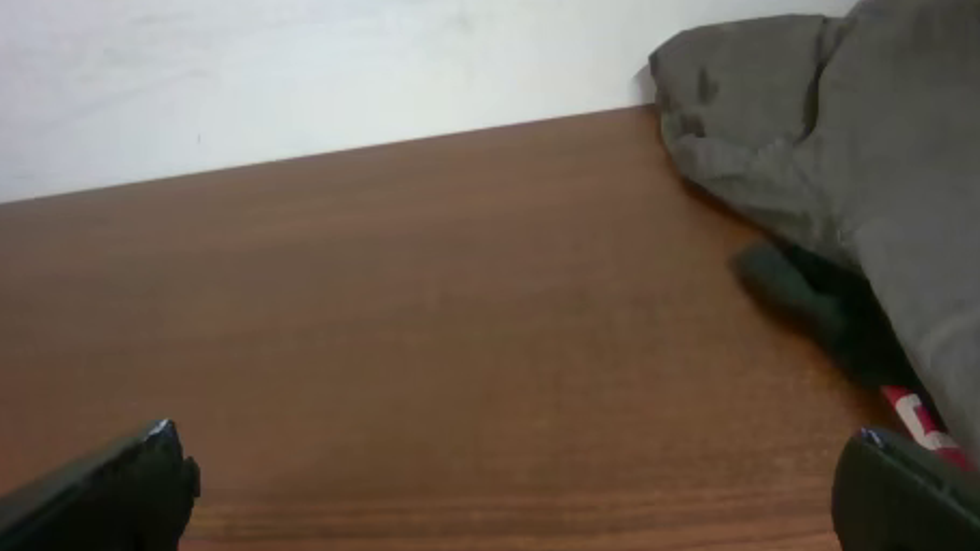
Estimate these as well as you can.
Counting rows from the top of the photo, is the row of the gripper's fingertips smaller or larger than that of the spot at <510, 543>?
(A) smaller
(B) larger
A
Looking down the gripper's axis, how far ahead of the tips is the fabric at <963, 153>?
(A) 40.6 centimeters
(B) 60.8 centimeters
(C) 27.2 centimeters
C
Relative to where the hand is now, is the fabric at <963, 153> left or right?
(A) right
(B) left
A
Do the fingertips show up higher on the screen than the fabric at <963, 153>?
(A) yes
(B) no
B
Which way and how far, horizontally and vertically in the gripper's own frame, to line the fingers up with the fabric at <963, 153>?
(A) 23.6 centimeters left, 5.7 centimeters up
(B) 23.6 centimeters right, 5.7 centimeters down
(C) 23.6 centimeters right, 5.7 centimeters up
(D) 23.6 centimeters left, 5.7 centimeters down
B
